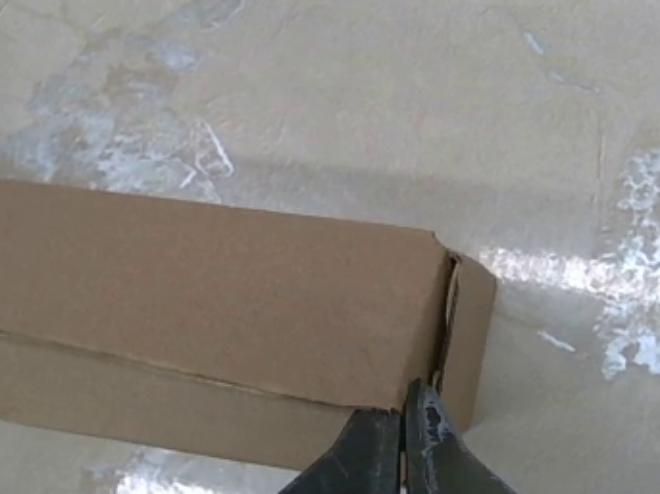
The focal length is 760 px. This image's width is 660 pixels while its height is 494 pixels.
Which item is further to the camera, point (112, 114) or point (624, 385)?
point (112, 114)

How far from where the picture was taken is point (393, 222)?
0.257m

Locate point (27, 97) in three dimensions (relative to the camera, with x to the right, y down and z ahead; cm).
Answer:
(-11.3, -5.6, 30.4)

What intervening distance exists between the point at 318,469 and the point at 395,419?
26 mm

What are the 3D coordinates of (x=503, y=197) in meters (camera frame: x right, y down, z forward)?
(0.057, -0.016, 0.247)

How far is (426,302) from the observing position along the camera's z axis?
147 mm

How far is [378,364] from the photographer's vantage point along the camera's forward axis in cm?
13.6

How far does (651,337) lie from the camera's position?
0.747 ft

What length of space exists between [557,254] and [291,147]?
0.324ft

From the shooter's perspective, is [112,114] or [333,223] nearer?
[333,223]

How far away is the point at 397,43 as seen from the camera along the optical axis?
26.5cm

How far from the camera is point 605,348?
231 millimetres

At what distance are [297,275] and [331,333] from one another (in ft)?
0.058

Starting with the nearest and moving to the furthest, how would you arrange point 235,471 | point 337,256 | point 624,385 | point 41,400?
point 337,256, point 41,400, point 624,385, point 235,471

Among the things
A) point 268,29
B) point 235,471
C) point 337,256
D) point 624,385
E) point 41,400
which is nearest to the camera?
point 337,256

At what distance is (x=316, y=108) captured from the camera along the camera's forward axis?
0.886 feet

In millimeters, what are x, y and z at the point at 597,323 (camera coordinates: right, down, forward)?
(85, 24, 233)

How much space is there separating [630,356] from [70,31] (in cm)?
23.5

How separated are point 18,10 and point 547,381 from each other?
0.795ft

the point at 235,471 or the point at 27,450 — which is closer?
the point at 235,471

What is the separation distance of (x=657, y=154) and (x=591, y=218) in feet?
0.095

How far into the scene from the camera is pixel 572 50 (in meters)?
0.248

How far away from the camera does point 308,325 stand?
0.475ft
